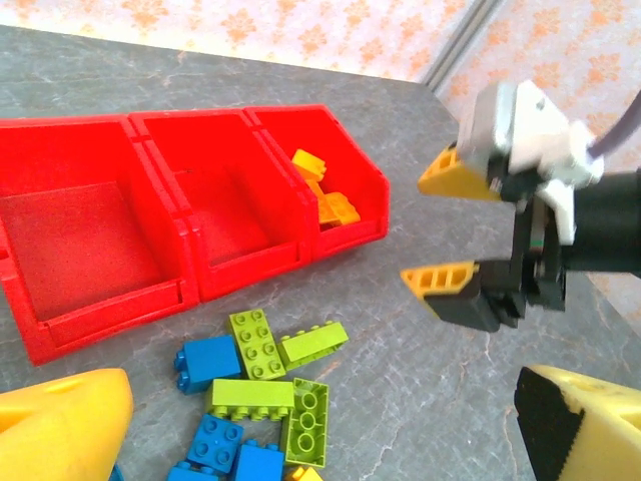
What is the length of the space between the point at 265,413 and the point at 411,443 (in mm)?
151

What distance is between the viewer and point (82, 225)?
35.5 cm

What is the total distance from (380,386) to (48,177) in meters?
0.36

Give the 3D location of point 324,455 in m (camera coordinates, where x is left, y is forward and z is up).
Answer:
(-0.006, 0.300, -0.164)

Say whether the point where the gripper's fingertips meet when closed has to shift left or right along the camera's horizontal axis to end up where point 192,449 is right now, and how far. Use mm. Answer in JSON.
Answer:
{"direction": "left", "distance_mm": 86}

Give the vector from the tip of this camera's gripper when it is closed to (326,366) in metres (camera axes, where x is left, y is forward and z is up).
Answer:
(-0.009, 0.279, -0.083)

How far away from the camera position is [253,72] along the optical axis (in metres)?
0.63

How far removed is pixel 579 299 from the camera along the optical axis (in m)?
0.61

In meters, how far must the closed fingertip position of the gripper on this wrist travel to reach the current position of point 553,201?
0.16

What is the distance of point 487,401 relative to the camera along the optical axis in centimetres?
42.3

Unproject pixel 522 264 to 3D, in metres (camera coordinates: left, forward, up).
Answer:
(-0.110, 0.209, -0.012)

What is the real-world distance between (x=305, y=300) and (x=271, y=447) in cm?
15.5

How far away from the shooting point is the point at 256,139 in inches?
16.05

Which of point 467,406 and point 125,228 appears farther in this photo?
point 467,406

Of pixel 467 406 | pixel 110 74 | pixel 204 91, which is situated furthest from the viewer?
pixel 204 91

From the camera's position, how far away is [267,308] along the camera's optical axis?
0.39 metres

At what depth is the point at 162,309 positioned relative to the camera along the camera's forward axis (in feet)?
1.02

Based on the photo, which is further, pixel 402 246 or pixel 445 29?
pixel 445 29

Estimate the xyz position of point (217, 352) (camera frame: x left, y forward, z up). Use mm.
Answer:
(76, 307, -86)

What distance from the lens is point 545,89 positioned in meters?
0.75

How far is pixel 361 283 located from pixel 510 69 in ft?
2.05

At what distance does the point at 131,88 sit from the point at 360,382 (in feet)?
1.46

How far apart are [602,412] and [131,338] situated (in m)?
0.32

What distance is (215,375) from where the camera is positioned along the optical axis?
29.6 cm

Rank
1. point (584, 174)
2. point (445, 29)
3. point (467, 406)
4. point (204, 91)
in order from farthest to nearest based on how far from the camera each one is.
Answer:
point (445, 29) > point (204, 91) > point (467, 406) > point (584, 174)

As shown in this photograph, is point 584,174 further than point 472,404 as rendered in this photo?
No

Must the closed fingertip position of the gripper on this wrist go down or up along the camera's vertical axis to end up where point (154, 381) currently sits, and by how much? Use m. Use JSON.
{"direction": "down", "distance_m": 0.074}
